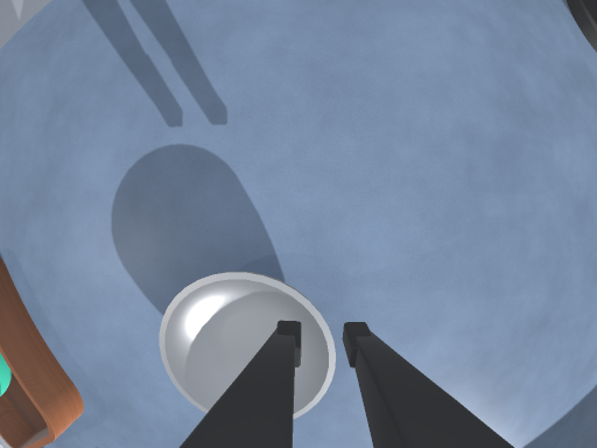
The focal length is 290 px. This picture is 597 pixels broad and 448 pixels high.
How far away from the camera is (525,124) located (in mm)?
138

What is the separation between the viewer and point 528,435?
0.490ft

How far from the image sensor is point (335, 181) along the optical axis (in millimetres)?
140

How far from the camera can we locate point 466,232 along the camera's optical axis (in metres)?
0.141

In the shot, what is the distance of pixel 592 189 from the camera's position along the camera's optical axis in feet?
0.458

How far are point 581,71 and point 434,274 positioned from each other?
0.759ft

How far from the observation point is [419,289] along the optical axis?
0.469ft

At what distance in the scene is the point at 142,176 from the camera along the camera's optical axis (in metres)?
0.140

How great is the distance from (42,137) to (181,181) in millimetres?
125

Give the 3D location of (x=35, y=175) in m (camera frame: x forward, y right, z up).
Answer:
(0.140, -0.185, 0.034)

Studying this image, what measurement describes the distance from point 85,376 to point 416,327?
0.225 m

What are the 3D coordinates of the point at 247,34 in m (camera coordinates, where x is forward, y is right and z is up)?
(0.137, -0.029, 0.107)

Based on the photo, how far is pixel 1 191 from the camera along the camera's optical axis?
141 mm

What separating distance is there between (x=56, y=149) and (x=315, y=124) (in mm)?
170
